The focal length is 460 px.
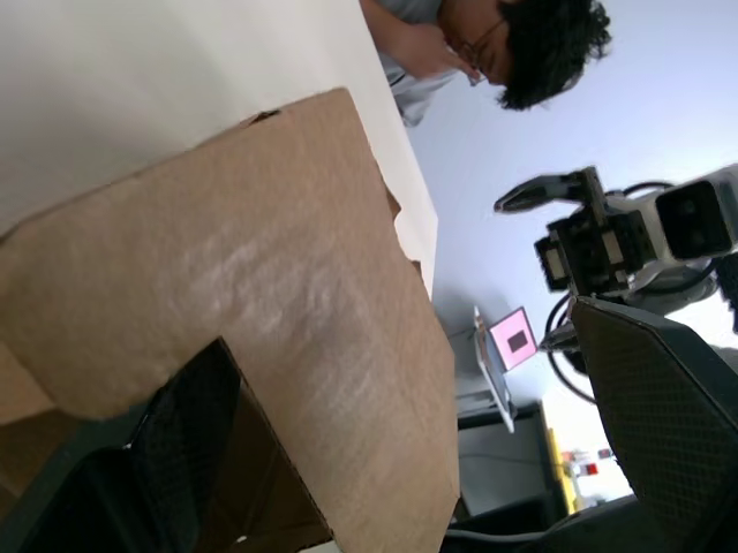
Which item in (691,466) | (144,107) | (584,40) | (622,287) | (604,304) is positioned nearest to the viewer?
(691,466)

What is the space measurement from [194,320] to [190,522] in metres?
0.032

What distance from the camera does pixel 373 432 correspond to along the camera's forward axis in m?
0.104

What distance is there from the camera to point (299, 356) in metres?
0.089

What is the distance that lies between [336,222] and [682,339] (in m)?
0.068

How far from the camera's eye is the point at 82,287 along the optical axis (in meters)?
0.060

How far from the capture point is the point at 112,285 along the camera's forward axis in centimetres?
6.2

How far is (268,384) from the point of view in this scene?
0.083 m

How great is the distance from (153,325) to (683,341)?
80mm

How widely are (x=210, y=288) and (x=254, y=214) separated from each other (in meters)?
0.016

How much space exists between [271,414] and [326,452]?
17 millimetres

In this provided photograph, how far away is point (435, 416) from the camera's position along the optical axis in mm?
131

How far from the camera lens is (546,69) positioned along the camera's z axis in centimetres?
82.2

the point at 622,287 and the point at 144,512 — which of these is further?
the point at 622,287

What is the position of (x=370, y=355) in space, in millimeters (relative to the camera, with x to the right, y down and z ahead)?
(0, 19, 107)

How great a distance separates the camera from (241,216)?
7.8 cm

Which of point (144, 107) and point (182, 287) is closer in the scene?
point (182, 287)

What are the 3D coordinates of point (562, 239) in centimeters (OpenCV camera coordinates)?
(11.9, -2.3, 28.2)

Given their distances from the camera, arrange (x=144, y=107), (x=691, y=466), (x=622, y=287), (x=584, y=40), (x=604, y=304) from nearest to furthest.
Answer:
1. (x=691, y=466)
2. (x=604, y=304)
3. (x=144, y=107)
4. (x=622, y=287)
5. (x=584, y=40)

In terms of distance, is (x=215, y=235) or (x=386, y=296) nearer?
(x=215, y=235)

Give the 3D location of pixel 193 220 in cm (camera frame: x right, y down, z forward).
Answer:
(-2.7, -0.8, 7.0)

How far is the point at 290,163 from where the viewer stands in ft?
0.295

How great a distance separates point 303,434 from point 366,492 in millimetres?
23
